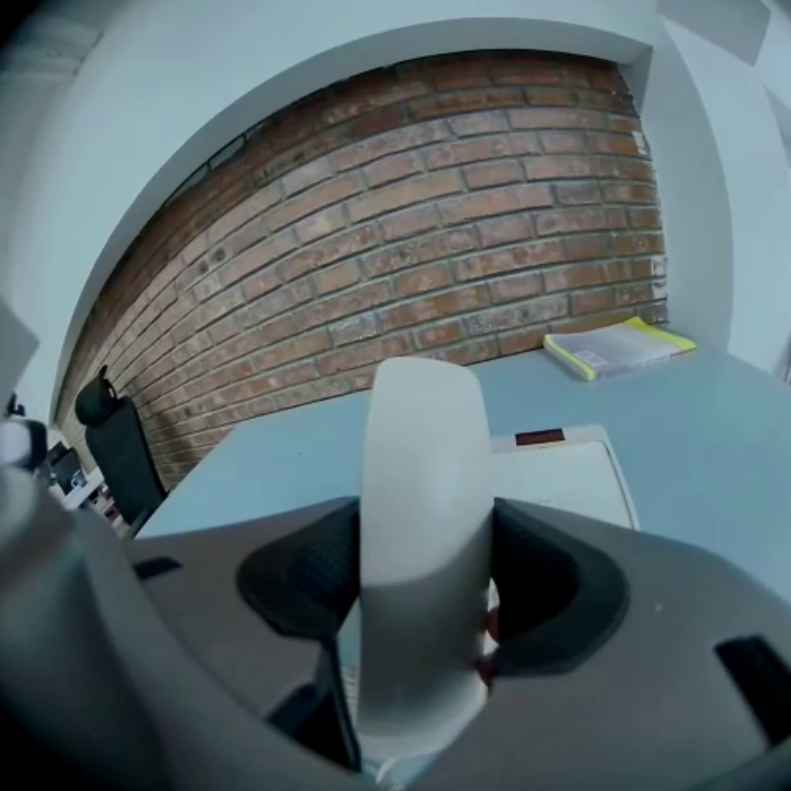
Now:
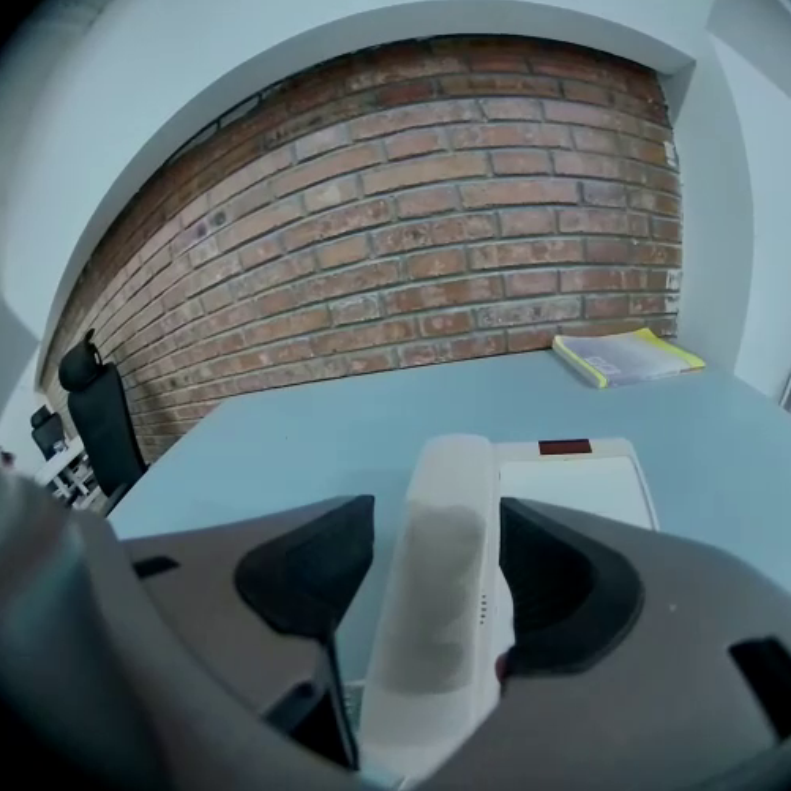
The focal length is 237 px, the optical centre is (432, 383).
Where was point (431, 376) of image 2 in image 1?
hidden
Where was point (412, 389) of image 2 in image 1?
hidden
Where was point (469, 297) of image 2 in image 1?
[458, 307]
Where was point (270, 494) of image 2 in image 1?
[286, 505]
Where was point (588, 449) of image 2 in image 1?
[561, 437]
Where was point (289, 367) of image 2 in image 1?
[297, 388]
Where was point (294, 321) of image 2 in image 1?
[298, 345]
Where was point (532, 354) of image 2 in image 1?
[525, 355]
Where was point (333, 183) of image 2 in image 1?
[322, 214]
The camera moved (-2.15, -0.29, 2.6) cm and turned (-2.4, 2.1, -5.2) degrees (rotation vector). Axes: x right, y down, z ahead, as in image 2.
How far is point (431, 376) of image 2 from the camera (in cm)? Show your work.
Match in image 1: hidden, so can't triangulate
Estimated depth ≈ 48.1 cm
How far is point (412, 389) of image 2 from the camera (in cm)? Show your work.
Match in image 1: hidden, so can't triangulate
Estimated depth ≈ 44.7 cm
